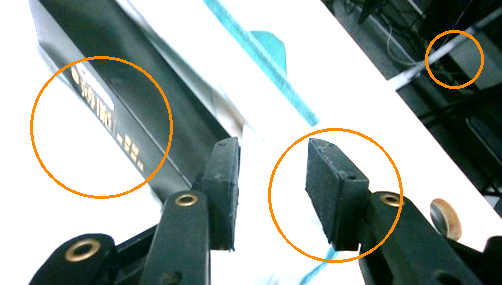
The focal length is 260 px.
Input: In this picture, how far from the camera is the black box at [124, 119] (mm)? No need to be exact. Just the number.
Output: 169
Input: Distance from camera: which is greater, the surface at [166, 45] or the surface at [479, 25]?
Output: surface at [479, 25]
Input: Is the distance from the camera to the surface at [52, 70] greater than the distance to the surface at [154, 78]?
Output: yes
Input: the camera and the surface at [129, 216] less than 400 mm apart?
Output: yes
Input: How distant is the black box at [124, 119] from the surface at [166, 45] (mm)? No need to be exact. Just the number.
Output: 63
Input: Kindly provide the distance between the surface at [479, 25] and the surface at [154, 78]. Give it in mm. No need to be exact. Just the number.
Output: 1547
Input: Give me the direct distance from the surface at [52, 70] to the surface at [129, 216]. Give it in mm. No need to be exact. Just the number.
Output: 133
